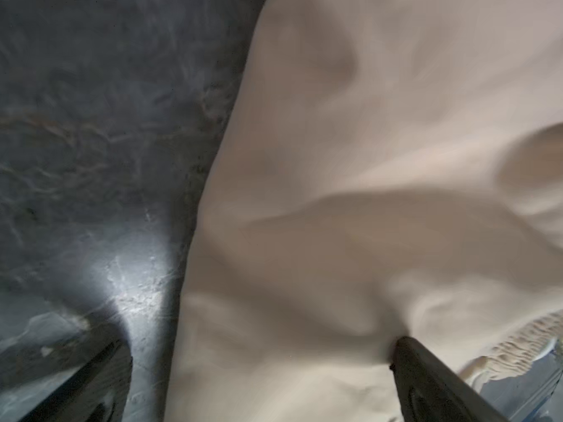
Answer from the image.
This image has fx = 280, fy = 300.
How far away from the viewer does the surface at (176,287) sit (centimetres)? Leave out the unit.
9.9

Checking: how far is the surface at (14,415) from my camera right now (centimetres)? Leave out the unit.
8.4

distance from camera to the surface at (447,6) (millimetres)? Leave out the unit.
61

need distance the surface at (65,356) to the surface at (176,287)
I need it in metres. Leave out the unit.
0.038

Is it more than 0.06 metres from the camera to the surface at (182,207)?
Yes.

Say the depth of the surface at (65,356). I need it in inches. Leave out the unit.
3.4

